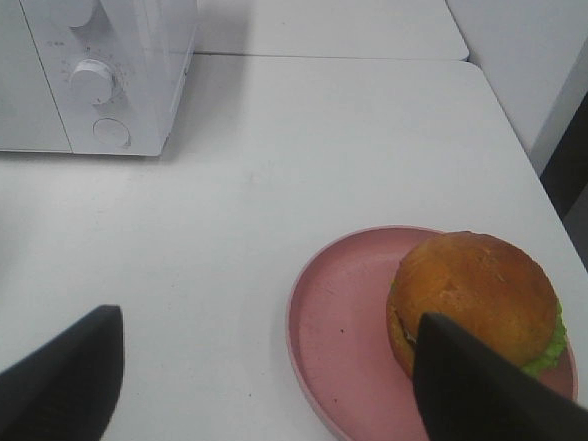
- Determine if the end effector, advanced 0.7 m along its pointing direction, would still be short of the knob near (x=91, y=77).
A: No
B: Yes
- A
- Is the tool tip closer to the microwave near (x=71, y=72) or the burger near (x=471, y=277)?
A: the burger
B: the microwave
- A
- Break down the path from the hand to the pink plate near (x=353, y=382) into its three gripper-frame parts.
A: 0.060 m to the left, then 0.170 m up, then 0.192 m forward
B: 0.060 m to the right, then 0.170 m down, then 0.192 m forward
C: 0.060 m to the left, then 0.170 m down, then 0.192 m forward
D: 0.060 m to the right, then 0.170 m up, then 0.192 m forward
- B
- alignment move for the knob near (x=91, y=77)?
A: 0.154 m to the left, then 0.027 m down
B: 0.154 m to the right, then 0.027 m down
C: 0.154 m to the right, then 0.027 m up
D: 0.154 m to the left, then 0.027 m up
- D
